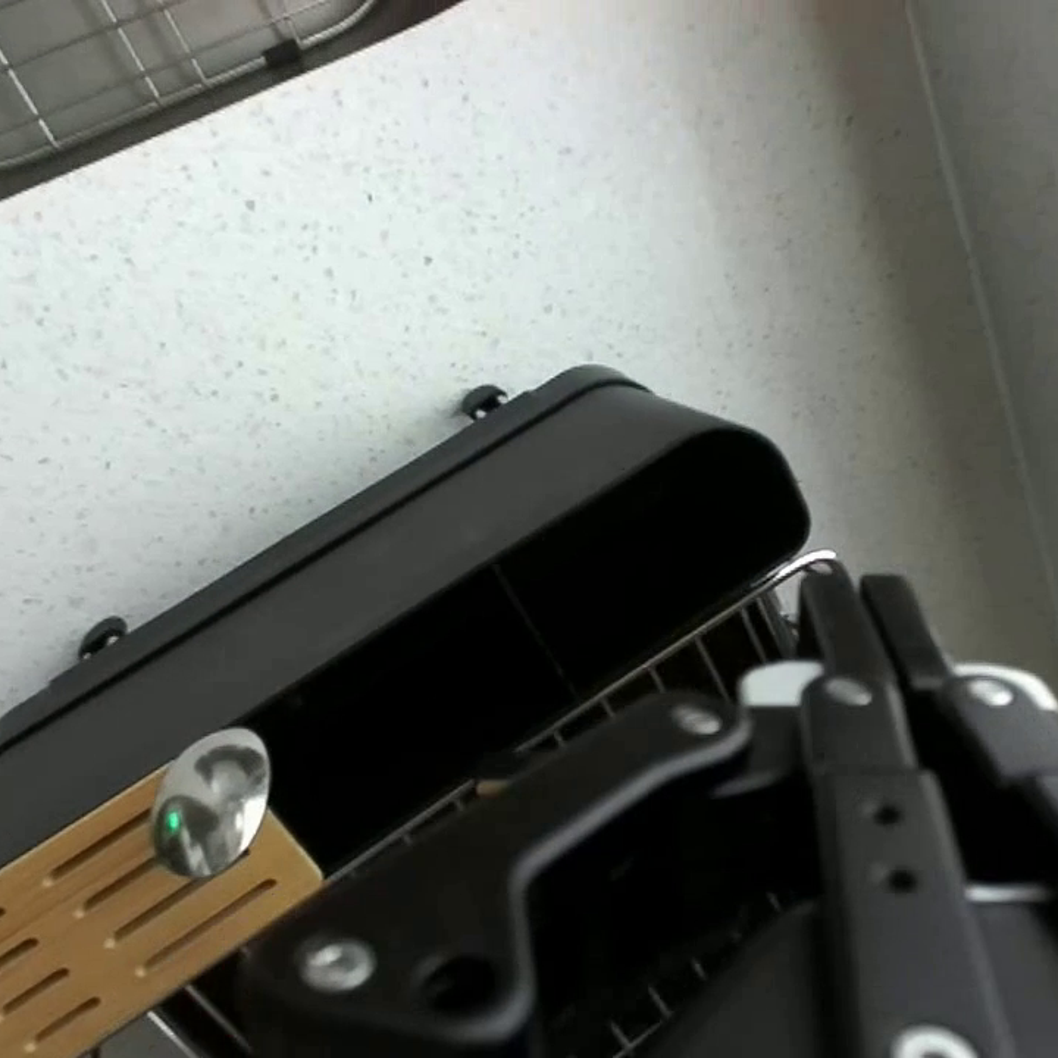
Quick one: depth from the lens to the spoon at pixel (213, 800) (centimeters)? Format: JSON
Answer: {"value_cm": 28.7}
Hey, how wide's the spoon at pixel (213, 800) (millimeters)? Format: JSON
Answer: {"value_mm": 29}
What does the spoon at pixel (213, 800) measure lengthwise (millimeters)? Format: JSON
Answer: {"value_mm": 41}
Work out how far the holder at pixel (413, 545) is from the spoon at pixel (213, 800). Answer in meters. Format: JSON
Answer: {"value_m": 0.112}
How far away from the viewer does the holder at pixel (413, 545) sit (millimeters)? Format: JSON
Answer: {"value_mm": 370}
